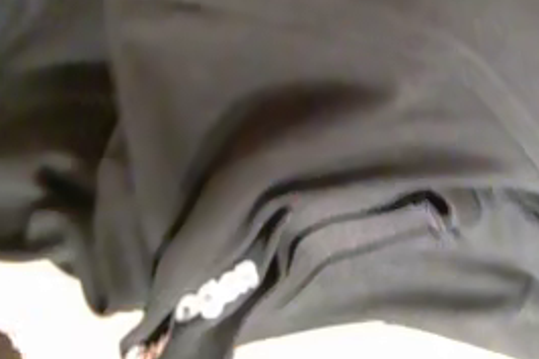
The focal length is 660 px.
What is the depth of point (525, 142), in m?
0.218
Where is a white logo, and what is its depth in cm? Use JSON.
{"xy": [234, 284], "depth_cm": 20.7}
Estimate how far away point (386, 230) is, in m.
0.222
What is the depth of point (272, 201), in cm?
20.6
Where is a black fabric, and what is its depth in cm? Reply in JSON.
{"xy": [337, 55], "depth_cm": 20.3}
